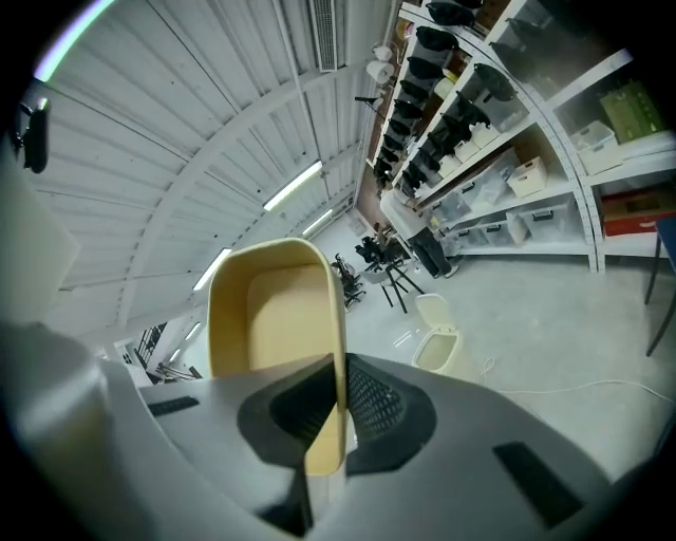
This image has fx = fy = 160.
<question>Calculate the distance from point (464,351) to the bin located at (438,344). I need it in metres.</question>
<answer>0.19 m</answer>
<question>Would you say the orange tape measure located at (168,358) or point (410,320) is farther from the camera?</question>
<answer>can't see any orange tape measure</answer>
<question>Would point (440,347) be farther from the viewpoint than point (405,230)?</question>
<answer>no</answer>
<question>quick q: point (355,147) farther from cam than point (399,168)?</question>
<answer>yes</answer>
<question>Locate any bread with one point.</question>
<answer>no bread in view</answer>
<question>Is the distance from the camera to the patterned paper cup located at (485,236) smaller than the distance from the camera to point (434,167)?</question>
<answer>no patterned paper cup in this image</answer>
